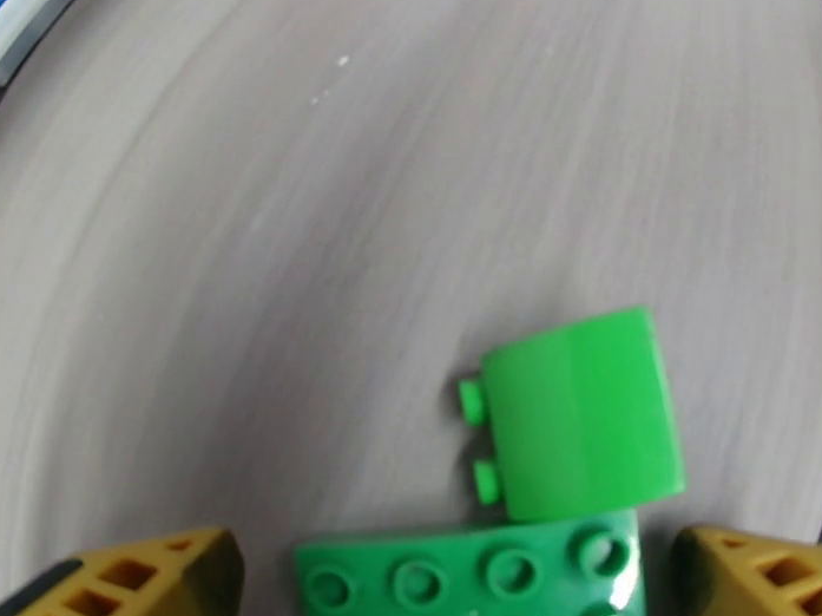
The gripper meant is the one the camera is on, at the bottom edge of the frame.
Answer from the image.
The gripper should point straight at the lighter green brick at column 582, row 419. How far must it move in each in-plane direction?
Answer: right: 1.9 cm, up: 3.7 cm
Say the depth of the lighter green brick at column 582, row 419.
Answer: 7.4 cm
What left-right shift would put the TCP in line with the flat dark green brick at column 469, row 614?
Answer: right: 0.2 cm
